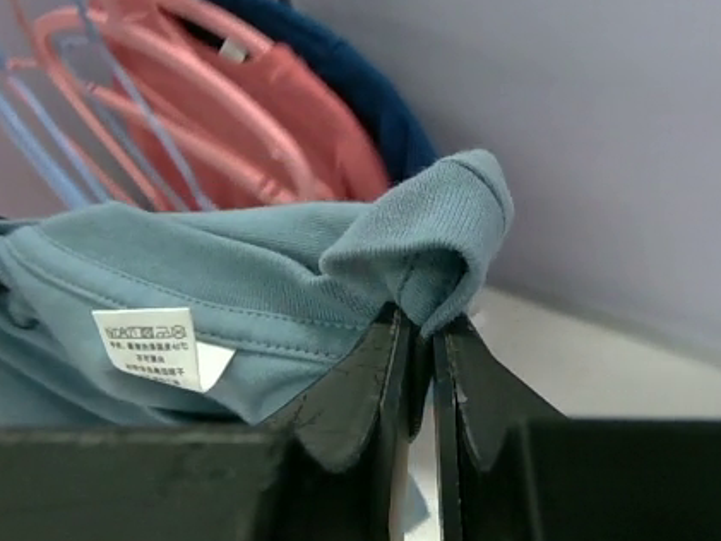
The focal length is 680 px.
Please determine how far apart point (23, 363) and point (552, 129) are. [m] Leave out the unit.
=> 0.500
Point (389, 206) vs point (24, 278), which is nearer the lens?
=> point (389, 206)
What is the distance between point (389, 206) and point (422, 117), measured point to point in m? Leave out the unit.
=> 0.584
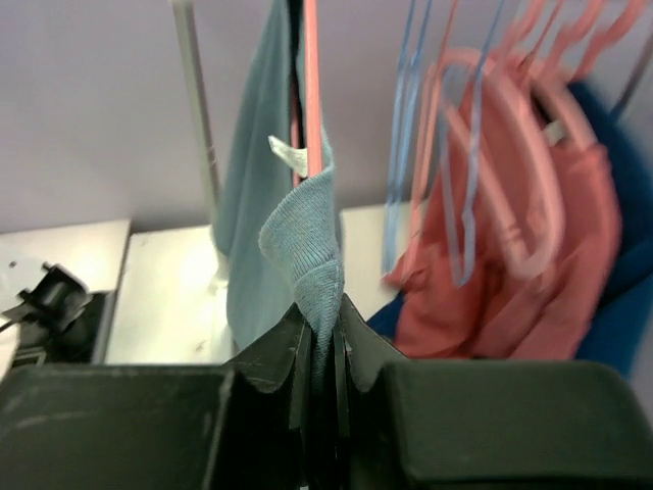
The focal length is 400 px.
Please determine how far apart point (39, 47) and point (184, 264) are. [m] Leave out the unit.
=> 0.394
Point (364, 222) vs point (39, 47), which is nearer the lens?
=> point (39, 47)
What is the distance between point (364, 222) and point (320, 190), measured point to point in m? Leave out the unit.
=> 0.730
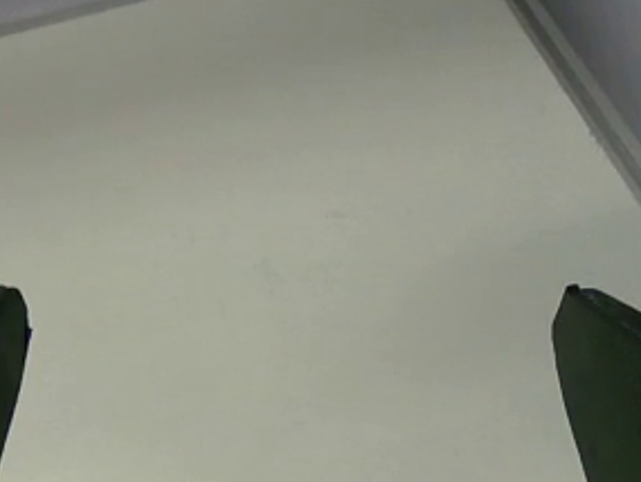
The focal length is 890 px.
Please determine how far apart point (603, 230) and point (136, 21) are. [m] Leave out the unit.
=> 0.372
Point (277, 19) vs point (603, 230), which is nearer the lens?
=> point (603, 230)
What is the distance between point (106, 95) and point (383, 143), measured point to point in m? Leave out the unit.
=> 0.201
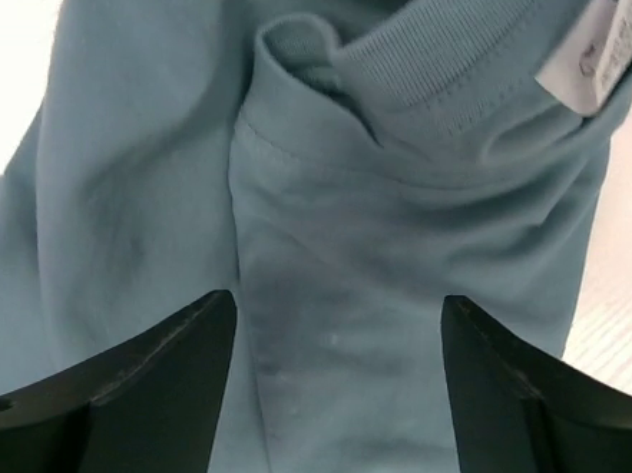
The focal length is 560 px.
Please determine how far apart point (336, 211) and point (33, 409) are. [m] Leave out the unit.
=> 0.111
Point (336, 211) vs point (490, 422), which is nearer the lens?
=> point (490, 422)
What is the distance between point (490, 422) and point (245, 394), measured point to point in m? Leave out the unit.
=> 0.107
